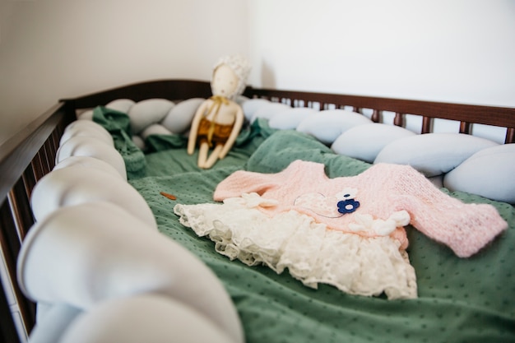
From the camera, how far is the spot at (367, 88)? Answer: 90.0 centimetres
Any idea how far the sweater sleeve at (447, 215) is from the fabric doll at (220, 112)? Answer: 80.4 centimetres
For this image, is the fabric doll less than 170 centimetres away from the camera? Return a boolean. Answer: True
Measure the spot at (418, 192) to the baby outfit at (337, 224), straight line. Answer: 12.9 centimetres
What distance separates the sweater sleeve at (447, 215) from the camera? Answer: 51.5 centimetres
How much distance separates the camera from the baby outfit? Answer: 58.7 centimetres
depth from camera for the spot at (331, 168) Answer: 77.2 centimetres
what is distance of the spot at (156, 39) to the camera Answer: 133.1 centimetres
